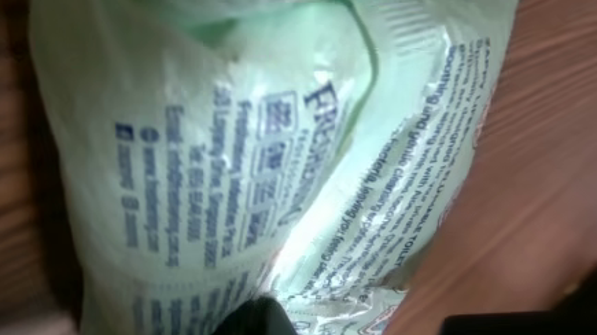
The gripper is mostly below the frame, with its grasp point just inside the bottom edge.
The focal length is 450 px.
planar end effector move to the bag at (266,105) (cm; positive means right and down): [+0.3, -5.5]
